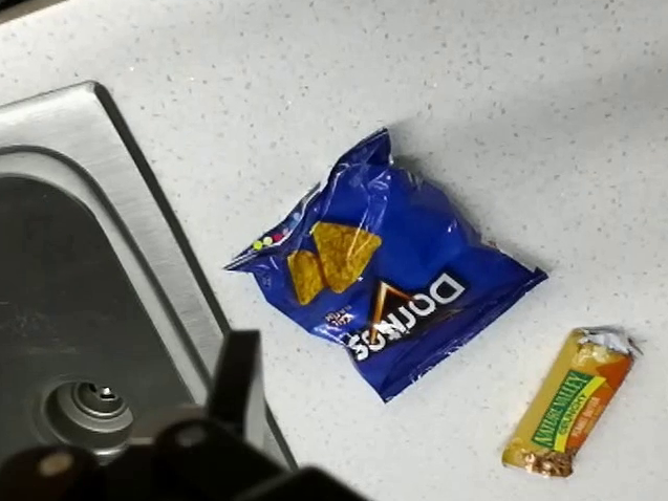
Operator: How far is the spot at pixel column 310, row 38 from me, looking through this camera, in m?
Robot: 0.42
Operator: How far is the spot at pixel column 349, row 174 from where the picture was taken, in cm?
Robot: 43
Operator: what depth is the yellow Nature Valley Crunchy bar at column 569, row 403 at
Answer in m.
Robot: 0.51
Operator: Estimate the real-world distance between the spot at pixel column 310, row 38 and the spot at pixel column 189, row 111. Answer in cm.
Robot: 8
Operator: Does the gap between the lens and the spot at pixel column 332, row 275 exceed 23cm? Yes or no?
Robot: yes
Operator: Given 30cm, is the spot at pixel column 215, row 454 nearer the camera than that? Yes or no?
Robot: yes
